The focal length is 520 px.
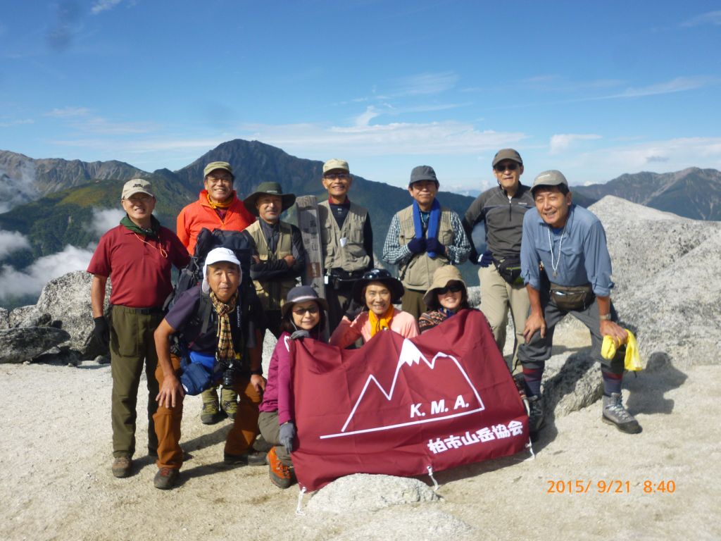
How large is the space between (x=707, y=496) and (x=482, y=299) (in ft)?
11.9

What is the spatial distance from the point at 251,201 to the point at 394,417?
3824 mm

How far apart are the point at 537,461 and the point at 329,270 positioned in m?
3.76

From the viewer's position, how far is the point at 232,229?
7.32 meters

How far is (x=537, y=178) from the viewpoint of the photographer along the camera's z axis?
5801 mm

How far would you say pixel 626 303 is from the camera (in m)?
10.3

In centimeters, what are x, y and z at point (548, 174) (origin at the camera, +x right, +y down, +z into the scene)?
(210, -107, 576)

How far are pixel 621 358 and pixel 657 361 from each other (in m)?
2.84

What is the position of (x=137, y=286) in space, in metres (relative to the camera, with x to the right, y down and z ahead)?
(-2.60, 0.19, 6.04)

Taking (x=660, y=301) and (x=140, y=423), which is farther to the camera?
(x=660, y=301)

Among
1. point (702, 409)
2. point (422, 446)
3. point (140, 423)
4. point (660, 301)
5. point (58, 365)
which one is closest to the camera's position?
point (422, 446)

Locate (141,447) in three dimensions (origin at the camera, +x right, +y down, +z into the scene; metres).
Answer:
(-3.03, 2.45, 7.15)

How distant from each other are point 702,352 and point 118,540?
8649 millimetres

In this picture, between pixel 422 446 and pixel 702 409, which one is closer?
pixel 422 446

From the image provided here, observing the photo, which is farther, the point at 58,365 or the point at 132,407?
the point at 58,365

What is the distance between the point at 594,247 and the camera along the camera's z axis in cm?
576

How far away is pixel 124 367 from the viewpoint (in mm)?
6191

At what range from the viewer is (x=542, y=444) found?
627 centimetres

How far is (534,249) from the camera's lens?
6172mm

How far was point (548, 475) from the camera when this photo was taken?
215 inches

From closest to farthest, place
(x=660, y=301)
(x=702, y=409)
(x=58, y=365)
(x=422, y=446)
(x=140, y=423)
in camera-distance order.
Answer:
(x=422, y=446), (x=702, y=409), (x=140, y=423), (x=660, y=301), (x=58, y=365)

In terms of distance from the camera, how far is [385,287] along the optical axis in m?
6.29

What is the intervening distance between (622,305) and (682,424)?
173 inches
